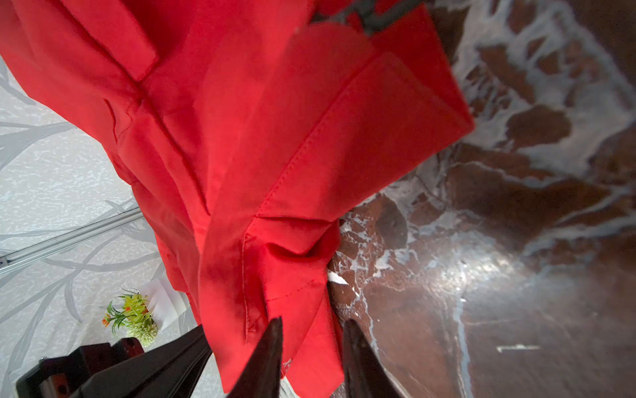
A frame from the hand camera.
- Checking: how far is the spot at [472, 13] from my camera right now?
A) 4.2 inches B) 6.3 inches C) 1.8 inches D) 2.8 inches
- D) 2.8 inches
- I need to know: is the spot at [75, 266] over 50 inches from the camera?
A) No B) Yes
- A) No
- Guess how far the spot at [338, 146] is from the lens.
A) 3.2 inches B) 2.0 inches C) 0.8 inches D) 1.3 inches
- A) 3.2 inches
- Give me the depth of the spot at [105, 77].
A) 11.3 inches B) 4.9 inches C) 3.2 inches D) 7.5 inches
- B) 4.9 inches
